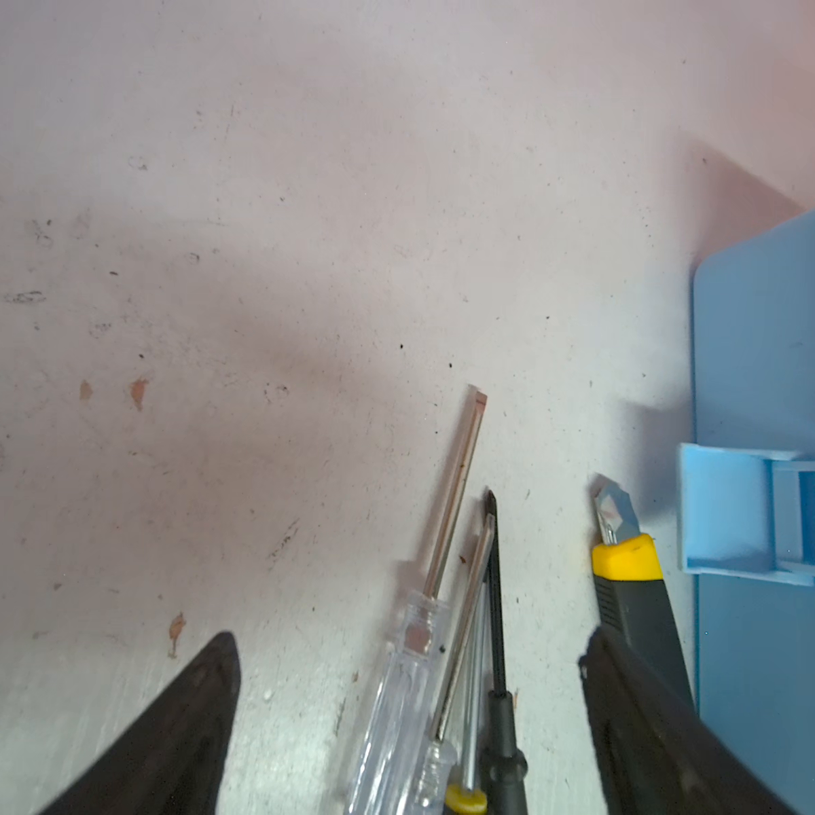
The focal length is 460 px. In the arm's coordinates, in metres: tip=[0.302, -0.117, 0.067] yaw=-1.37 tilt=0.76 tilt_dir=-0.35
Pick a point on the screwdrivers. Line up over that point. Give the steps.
Screwdrivers: at (399, 704)
Where the gripper would land: (324, 598)
Gap right in the image ≈ 0.024 m
Gap up in the image ≈ -0.031 m
Image right, in the arm's axes = (cos(yaw), sin(yaw)) = (cos(-1.37), sin(-1.37)) = (0.199, -0.980)
Image up, in the arm's axes = (-sin(yaw), cos(yaw)) = (0.980, 0.199)
Move = gap right × image right + gap up × image up = 0.024 × (0.199, -0.980) + (-0.031) × (0.980, 0.199) = (-0.026, -0.030) m
Target = tip + move = (0.302, -0.117) + (-0.026, -0.030) = (0.276, -0.147) m
Distance to move = √((-0.026)² + (-0.030)²) = 0.040 m
Lined up to begin with (within 0.02 m)? 0.040 ≥ 0.02, so no
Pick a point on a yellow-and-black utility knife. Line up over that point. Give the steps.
Yellow-and-black utility knife: at (627, 585)
Where the gripper would land: (324, 598)
Gap right in the image ≈ 0.121 m
Gap up in the image ≈ -0.005 m (measured parallel to the ground, though from here the point appears above the landing spot)
Image right, in the arm's axes = (cos(yaw), sin(yaw)) = (cos(-1.37), sin(-1.37)) = (0.199, -0.980)
Image up, in the arm's axes = (-sin(yaw), cos(yaw)) = (0.980, 0.199)
Move = gap right × image right + gap up × image up = 0.121 × (0.199, -0.980) + (-0.005) × (0.980, 0.199) = (0.019, -0.120) m
Target = tip + move = (0.302, -0.117) + (0.019, -0.120) = (0.321, -0.237) m
Distance to move = √(0.019² + (-0.120)²) = 0.121 m
Lined up to begin with (within 0.02 m)? 0.121 ≥ 0.02, so no
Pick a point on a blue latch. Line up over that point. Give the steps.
Blue latch: at (742, 514)
Where the gripper would land: (324, 598)
Gap right in the image ≈ 0.162 m
Gap up in the image ≈ 0.021 m
Image right, in the arm's axes = (cos(yaw), sin(yaw)) = (cos(-1.37), sin(-1.37)) = (0.199, -0.980)
Image up, in the arm's axes = (-sin(yaw), cos(yaw)) = (0.980, 0.199)
Move = gap right × image right + gap up × image up = 0.162 × (0.199, -0.980) + 0.021 × (0.980, 0.199) = (0.053, -0.155) m
Target = tip + move = (0.302, -0.117) + (0.053, -0.155) = (0.355, -0.272) m
Distance to move = √(0.053² + (-0.155)²) = 0.164 m
Lined up to begin with (within 0.02 m)? 0.164 ≥ 0.02, so no
